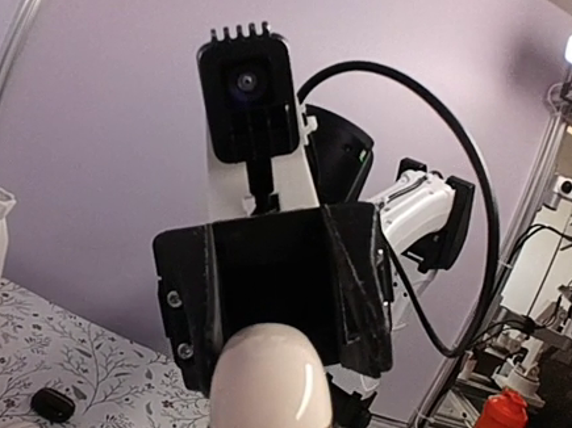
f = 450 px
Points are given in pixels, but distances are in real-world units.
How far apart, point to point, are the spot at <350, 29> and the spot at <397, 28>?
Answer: I get 8.7cm.
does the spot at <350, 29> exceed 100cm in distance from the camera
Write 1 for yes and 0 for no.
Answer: 0
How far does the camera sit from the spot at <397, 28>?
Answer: Somewhere near 74.4cm.
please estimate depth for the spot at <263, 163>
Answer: 18.2cm or so.
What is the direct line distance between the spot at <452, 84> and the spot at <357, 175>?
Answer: Around 58.7cm.
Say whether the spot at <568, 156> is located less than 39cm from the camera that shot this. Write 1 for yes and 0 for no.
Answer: 0
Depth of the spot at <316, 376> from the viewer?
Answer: 7.5cm from the camera.
